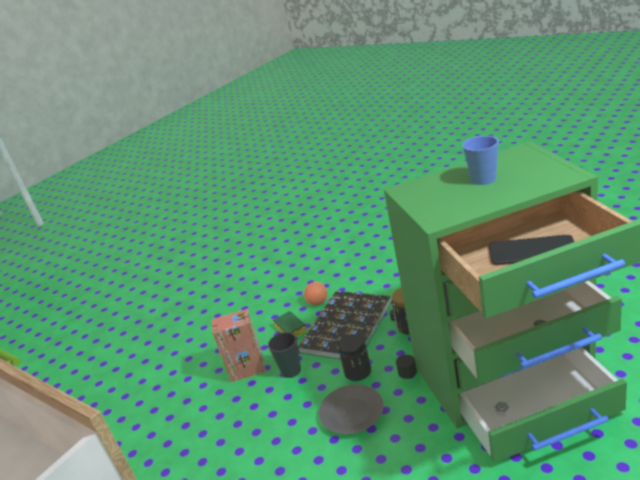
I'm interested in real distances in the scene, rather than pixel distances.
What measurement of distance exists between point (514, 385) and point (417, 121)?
5.710ft

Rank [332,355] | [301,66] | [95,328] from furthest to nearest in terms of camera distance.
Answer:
[301,66]
[95,328]
[332,355]

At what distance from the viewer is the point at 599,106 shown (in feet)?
8.318

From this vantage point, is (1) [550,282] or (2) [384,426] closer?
(1) [550,282]

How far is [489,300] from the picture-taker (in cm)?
94.9

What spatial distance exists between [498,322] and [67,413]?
850 millimetres

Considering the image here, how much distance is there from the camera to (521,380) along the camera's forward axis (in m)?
1.328

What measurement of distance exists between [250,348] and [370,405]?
33.3 cm

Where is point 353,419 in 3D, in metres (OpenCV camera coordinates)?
(0.074, 0.396, 1.351)

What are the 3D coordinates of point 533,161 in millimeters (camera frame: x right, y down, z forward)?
(415, -153, 1190)

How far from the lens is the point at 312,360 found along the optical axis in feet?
5.104

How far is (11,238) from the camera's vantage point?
2.668 metres

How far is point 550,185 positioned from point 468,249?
18.4cm

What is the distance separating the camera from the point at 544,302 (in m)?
1.248

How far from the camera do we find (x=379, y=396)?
1376mm

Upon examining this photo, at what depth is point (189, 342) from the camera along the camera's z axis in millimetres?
1734

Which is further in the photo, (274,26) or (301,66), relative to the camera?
(274,26)
